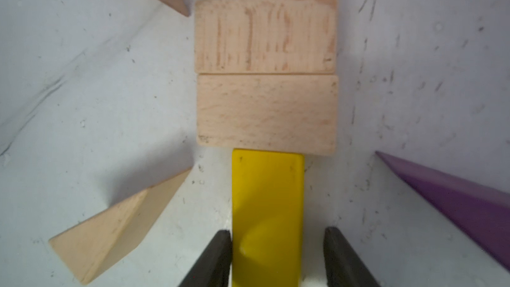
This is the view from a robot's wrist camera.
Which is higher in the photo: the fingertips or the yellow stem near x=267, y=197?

The yellow stem near x=267, y=197

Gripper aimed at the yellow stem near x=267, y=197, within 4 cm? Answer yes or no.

Yes

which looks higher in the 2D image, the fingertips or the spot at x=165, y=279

The fingertips

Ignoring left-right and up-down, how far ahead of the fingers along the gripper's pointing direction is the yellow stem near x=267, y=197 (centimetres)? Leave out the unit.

0.5

